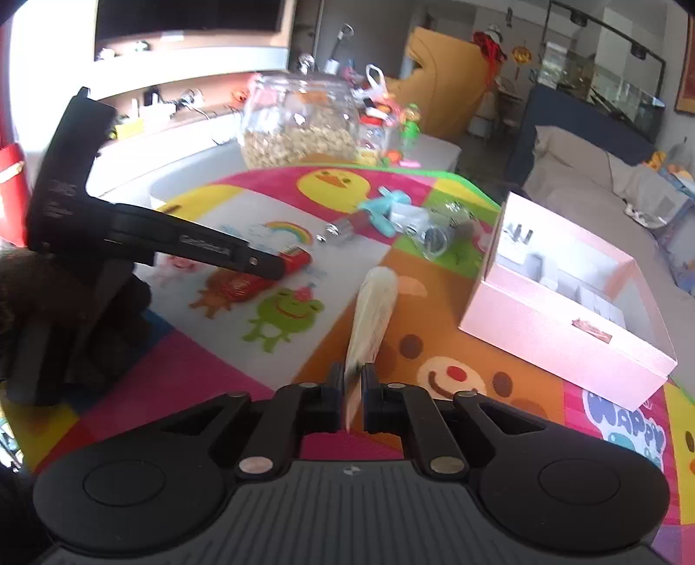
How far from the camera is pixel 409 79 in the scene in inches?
66.09

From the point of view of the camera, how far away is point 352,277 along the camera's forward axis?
286 millimetres

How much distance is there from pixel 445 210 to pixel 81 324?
1.132ft

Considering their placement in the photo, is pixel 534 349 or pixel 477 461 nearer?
pixel 477 461

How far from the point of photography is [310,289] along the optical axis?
26.7 cm

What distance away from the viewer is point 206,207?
1.104 feet

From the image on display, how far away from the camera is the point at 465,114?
1.861m

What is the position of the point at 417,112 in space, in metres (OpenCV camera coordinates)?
(0.282, -0.772, 1.219)

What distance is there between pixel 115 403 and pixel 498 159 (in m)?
3.329

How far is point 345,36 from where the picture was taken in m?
2.680

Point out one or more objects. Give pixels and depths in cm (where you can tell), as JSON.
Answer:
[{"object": "lighter", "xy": [299, 258], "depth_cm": 27.5}, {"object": "cream tube", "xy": [373, 304]}, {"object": "pink box", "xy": [564, 339], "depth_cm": 20.8}]

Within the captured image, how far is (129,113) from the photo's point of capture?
4.844 feet

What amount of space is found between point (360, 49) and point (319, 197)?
3.752 metres

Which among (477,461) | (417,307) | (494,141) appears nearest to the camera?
(477,461)

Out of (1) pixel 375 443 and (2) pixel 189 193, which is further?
(2) pixel 189 193

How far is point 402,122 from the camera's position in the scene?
119.1 centimetres

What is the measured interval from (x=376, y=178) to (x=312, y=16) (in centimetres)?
291.9

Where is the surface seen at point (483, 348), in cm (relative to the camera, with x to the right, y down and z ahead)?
(10.6, 4.5, 24.3)
